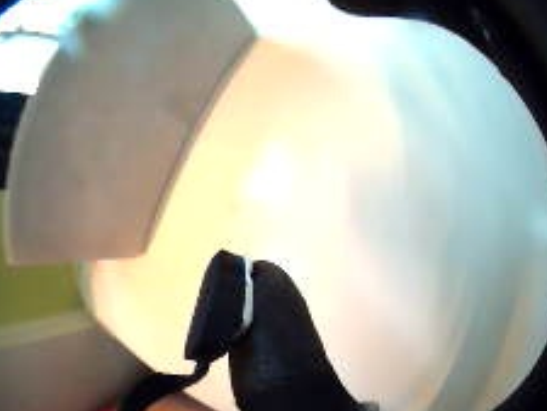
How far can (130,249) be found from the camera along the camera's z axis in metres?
0.176

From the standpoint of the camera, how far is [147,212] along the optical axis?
0.180 meters

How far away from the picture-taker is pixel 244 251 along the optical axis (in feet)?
0.544

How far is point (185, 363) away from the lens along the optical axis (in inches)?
6.56

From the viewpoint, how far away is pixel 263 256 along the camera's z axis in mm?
161

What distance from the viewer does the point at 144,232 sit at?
187mm

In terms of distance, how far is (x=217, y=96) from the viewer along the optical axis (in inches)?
7.51

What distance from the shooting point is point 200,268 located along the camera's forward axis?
17.5cm

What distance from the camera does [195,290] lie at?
17.5 centimetres
